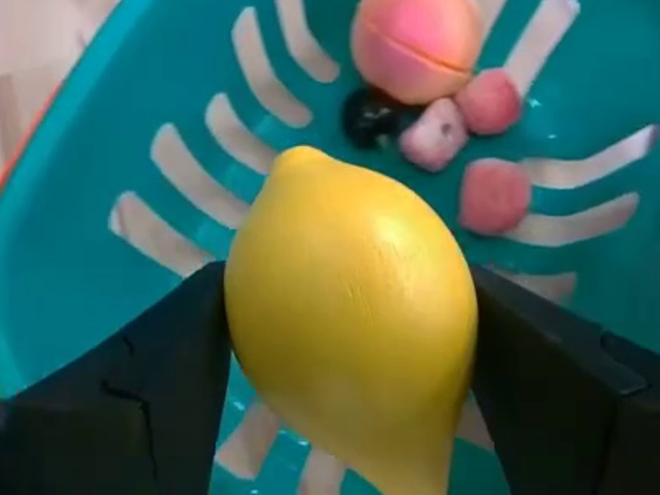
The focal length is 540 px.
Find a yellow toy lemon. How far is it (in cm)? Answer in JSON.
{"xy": [350, 301], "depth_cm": 8.1}
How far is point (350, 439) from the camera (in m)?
0.089
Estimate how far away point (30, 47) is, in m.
0.253
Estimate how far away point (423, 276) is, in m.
0.082
